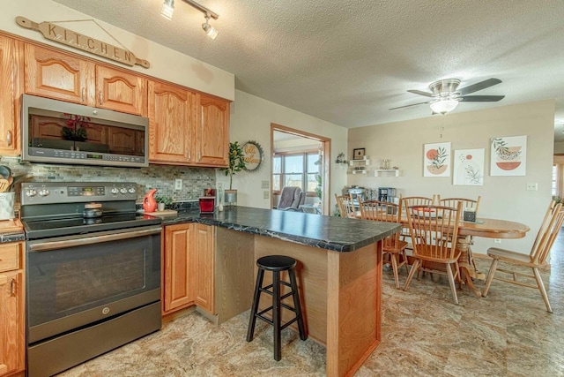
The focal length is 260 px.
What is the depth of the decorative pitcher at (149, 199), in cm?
232.8
